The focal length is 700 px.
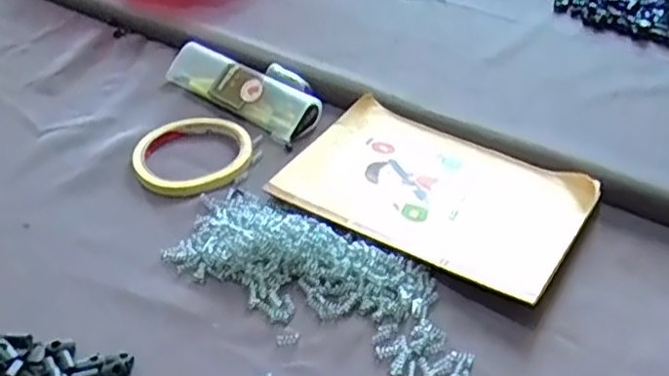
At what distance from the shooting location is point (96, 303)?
43.1 cm

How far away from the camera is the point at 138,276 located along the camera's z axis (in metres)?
0.45

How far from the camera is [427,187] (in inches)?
20.49

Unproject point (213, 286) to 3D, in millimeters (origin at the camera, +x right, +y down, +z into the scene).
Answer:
(-78, 64, 449)

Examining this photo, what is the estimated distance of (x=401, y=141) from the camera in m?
0.57

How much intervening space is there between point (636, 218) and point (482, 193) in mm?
117

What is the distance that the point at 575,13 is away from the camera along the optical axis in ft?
2.50

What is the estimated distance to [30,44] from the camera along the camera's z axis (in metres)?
0.70

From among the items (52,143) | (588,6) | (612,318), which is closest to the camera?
(612,318)

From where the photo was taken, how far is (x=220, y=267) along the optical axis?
45.4 cm

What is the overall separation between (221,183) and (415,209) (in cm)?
14.9

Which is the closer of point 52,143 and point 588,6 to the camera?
point 52,143

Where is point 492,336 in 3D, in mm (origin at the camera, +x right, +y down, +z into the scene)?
(96, 90, 421)

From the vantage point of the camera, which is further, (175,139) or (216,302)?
(175,139)

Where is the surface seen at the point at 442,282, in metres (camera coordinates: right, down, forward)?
(0.070, 0.061, 0.451)

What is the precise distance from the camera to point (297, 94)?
1.975 feet

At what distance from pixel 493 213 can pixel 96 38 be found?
1.508 ft

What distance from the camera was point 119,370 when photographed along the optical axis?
0.38 metres

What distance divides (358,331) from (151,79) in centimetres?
36.0

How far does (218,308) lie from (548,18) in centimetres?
51.1

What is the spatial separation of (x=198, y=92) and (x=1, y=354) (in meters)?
0.31

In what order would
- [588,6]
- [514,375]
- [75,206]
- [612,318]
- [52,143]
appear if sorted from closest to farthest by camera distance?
[514,375]
[612,318]
[75,206]
[52,143]
[588,6]

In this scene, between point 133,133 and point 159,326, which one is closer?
point 159,326
